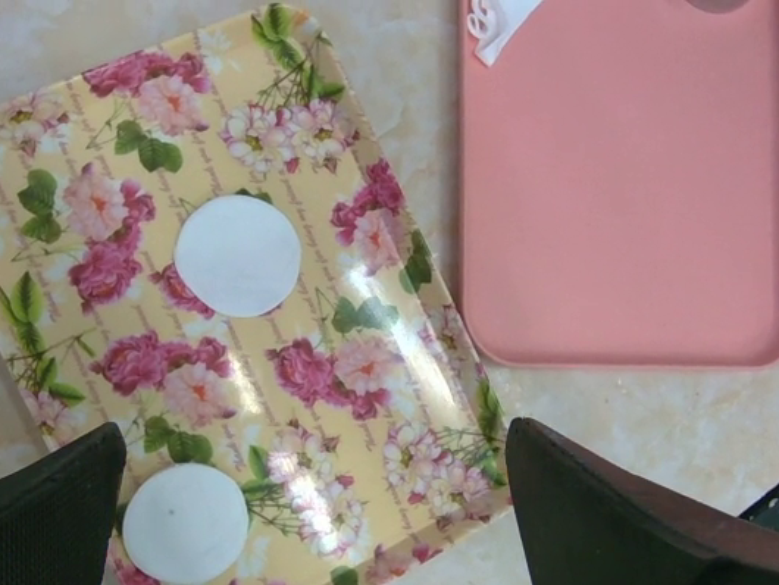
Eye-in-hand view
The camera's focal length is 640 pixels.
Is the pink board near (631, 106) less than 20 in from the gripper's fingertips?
yep
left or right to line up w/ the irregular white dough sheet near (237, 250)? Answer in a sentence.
To reach the irregular white dough sheet near (237, 250), the hand has to go left.
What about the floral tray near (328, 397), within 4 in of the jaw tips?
nope
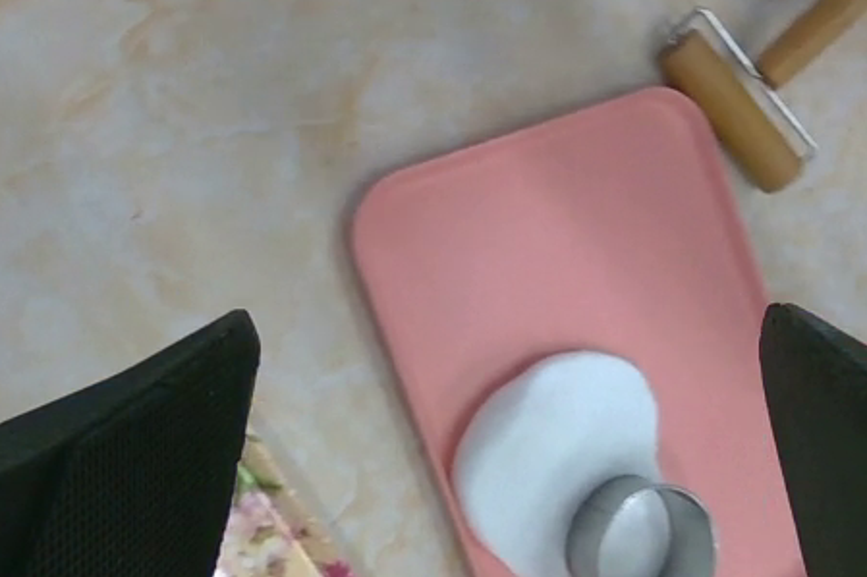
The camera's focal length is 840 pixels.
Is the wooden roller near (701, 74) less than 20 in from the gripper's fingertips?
yep
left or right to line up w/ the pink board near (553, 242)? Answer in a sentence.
To reach the pink board, the hand has to go right.
